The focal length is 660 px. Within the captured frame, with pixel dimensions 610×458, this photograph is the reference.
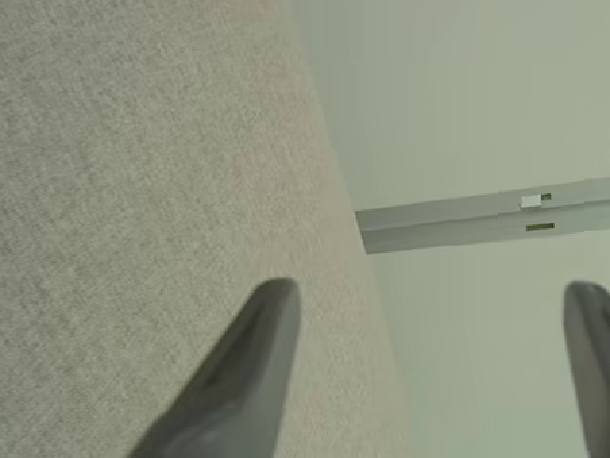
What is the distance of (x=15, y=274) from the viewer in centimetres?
18.9

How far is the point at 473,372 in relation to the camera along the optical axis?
0.899 m

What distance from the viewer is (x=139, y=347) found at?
0.748 feet

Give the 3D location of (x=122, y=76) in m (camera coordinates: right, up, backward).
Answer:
(-0.061, 0.052, -0.240)

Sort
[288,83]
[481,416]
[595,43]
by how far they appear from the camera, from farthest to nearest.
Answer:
[481,416] → [595,43] → [288,83]

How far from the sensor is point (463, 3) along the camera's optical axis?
0.678 m

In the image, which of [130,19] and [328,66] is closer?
[130,19]

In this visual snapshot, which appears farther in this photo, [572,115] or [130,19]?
[572,115]

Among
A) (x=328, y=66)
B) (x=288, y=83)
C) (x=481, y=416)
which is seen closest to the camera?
(x=288, y=83)

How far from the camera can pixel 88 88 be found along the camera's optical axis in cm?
22.4

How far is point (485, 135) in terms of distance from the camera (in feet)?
2.414

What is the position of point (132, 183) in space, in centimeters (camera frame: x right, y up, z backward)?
(-5.7, 1.5, -23.7)

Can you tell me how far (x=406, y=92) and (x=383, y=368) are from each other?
0.365 meters

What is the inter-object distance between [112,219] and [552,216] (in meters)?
0.646

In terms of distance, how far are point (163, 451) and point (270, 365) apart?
0.019 meters

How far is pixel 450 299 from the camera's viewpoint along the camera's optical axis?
0.858 m

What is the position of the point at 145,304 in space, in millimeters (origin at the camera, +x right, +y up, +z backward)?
(-53, -26, -234)

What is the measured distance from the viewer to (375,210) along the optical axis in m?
0.822

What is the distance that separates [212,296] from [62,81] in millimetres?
98

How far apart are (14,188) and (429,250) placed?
68.5cm

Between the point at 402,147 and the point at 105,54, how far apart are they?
0.567m

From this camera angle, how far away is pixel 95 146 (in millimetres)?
223

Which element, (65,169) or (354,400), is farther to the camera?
(354,400)
